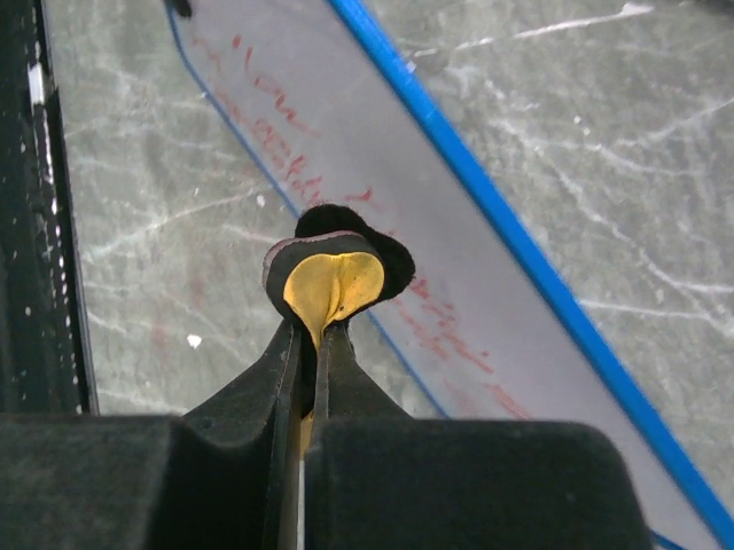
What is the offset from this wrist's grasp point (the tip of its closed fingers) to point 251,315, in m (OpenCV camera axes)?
(-0.063, 0.010, 0.187)

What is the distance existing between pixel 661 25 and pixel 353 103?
22.5 cm

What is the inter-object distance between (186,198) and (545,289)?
254 millimetres

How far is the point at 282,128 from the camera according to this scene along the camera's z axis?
0.348m

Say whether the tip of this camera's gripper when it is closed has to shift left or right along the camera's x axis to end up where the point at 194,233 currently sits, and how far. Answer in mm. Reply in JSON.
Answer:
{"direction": "left", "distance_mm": 105}

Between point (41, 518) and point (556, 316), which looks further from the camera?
point (556, 316)

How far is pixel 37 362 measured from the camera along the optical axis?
1.069 ft

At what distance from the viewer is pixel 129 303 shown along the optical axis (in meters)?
0.333

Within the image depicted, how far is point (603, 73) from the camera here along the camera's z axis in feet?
1.179

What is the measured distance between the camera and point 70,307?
331 mm

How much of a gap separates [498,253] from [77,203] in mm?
297

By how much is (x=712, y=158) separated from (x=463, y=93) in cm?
17.6

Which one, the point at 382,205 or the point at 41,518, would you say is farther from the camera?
the point at 382,205

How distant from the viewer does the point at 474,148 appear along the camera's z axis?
1.152 ft

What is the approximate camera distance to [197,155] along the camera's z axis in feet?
1.132

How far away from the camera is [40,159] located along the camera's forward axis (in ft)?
1.116

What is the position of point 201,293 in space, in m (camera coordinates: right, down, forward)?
(-0.115, 0.013, 0.336)

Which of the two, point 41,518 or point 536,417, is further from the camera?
point 536,417

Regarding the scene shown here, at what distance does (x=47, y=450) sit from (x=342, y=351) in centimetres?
8.7

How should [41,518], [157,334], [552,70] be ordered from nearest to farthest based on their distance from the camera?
[41,518] → [157,334] → [552,70]

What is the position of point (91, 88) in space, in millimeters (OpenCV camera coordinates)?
(-202, -136, 348)

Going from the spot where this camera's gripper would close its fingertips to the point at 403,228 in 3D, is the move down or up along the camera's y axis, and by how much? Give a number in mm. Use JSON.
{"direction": "up", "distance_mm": 50}

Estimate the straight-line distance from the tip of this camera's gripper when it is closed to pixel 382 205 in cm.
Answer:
20.9

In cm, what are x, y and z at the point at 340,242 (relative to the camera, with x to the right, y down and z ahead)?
(-0.8, -0.9, 13.5)

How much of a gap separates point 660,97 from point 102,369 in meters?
0.430

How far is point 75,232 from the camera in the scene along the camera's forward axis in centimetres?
33.7

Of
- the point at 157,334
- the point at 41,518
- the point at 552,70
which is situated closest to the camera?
the point at 41,518
